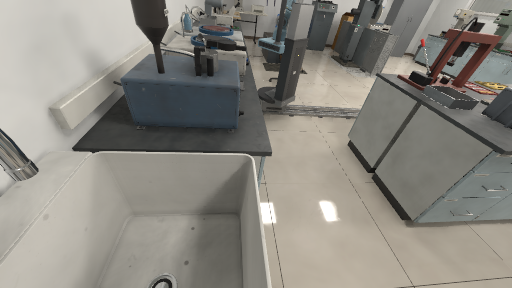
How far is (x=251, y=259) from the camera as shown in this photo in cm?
53.2

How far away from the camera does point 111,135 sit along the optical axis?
74.1 centimetres

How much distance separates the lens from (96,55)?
0.786 meters

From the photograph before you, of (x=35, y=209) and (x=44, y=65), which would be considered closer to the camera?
(x=35, y=209)

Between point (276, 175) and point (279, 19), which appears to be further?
point (279, 19)

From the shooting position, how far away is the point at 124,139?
73.2cm

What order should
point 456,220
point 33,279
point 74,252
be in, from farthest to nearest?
1. point 456,220
2. point 74,252
3. point 33,279

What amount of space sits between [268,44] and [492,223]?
2533mm

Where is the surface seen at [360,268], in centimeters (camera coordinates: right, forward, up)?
(65.4, 123.0, -77.9)

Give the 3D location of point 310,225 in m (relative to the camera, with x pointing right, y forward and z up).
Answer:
(0.394, 1.421, -0.590)

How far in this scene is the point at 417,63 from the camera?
617.1 cm

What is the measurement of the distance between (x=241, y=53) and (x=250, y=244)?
1144 mm

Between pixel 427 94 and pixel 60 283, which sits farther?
pixel 427 94

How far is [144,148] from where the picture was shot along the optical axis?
706 mm

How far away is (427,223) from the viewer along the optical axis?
1548 millimetres

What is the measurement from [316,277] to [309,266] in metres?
0.065

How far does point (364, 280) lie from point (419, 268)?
1.366ft

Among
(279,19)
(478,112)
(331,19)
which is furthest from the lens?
(331,19)

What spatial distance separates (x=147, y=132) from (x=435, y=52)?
7750 mm

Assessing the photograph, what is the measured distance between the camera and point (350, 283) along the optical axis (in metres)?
1.158

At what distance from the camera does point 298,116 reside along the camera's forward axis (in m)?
2.665

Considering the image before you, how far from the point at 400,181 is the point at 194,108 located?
5.450 ft

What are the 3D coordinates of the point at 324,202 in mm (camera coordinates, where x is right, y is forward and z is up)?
(556, 1595, -475)
